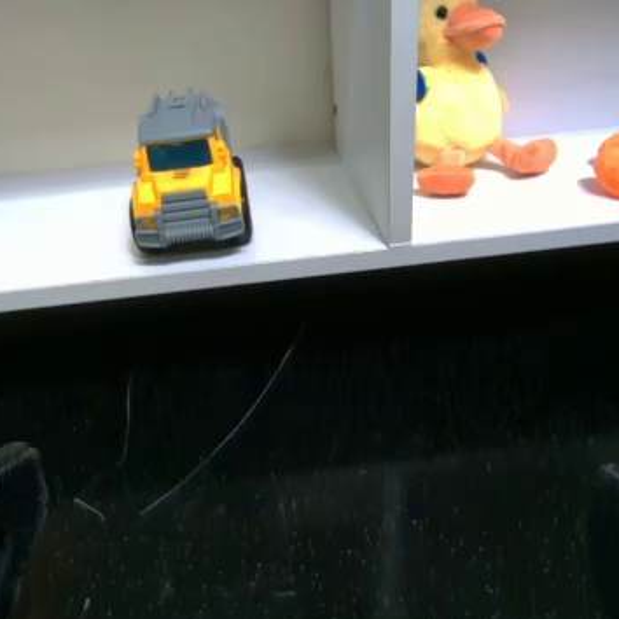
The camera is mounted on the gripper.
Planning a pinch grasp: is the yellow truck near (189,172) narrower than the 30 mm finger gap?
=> no
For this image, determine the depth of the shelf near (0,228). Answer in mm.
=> 365 mm
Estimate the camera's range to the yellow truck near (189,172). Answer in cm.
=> 28.6 cm
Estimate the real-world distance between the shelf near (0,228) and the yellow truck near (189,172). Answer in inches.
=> 6.2 in
